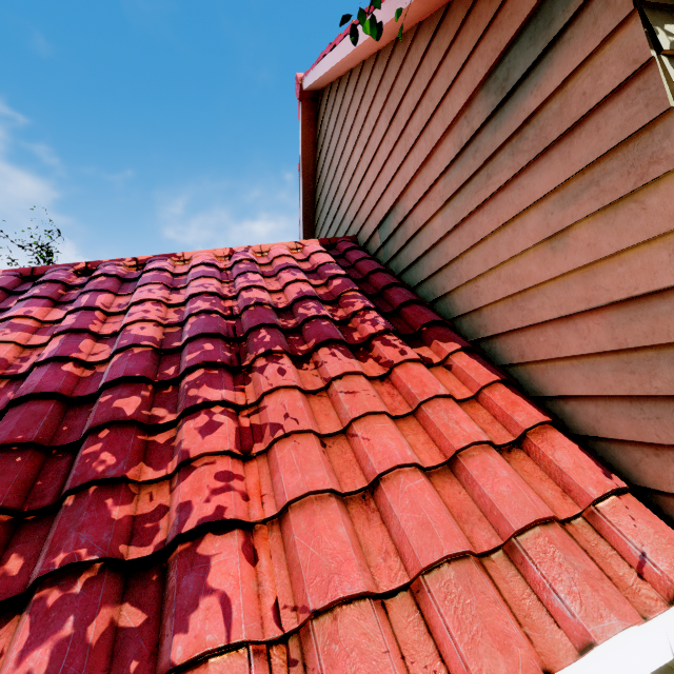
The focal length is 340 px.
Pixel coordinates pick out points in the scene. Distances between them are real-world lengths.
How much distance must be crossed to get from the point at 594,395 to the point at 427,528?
4.32ft

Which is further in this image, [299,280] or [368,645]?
[299,280]

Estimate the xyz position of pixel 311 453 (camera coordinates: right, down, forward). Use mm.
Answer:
(-150, 675, 1956)

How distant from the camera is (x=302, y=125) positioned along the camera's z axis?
6055 mm

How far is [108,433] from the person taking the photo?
2.05 m

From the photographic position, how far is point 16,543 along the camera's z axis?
1.61m

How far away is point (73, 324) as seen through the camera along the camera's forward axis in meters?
3.00

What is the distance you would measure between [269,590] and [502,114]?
10.1ft

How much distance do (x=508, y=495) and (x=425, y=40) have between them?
3.53 metres

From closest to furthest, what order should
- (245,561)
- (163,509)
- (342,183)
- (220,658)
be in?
1. (220,658)
2. (245,561)
3. (163,509)
4. (342,183)

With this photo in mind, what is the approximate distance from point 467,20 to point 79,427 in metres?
3.88

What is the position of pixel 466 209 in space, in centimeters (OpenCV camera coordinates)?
(106, -105, 277)

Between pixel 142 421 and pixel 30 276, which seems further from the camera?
pixel 30 276

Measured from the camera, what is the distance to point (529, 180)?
2180 millimetres

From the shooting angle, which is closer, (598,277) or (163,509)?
(163,509)

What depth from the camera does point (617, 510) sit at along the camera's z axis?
1703mm

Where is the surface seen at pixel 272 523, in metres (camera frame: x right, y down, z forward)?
(-0.33, 0.95, 1.72)

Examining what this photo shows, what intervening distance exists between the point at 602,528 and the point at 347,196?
193 inches

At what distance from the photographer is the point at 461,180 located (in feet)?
9.05

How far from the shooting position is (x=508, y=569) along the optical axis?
5.10ft

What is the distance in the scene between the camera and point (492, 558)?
1.60 meters

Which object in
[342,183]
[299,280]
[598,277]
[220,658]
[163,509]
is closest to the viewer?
[220,658]

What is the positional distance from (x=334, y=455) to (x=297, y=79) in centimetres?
613
